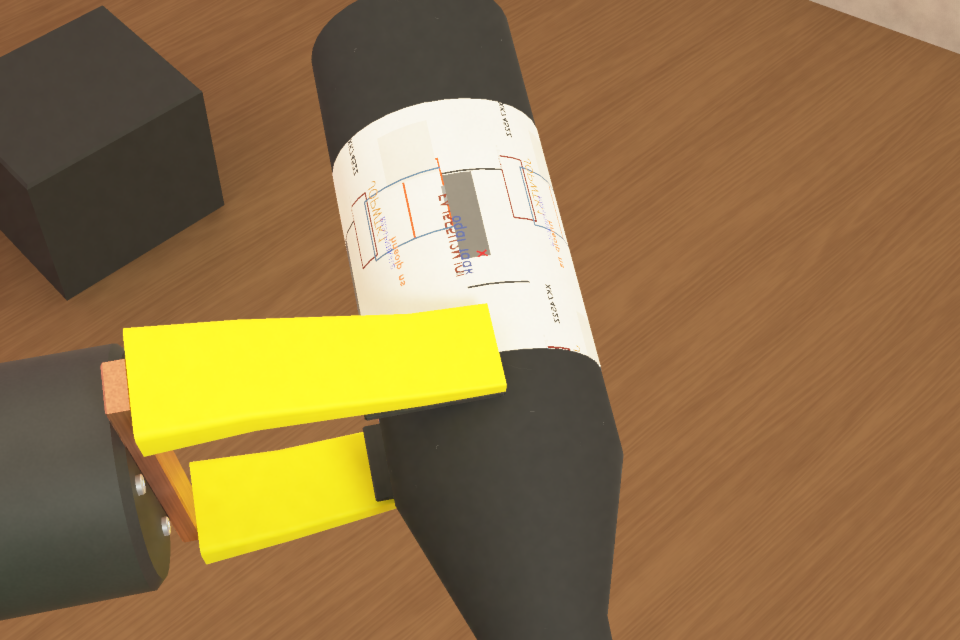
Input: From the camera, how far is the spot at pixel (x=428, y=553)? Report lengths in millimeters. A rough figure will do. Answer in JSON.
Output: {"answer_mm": 334}
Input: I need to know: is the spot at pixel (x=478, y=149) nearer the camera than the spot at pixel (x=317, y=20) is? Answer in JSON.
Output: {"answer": true}
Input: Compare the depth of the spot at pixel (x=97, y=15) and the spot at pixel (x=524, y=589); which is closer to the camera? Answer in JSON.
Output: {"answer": "spot at pixel (x=524, y=589)"}
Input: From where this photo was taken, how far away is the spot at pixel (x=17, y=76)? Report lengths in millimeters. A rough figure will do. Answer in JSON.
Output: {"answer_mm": 1806}
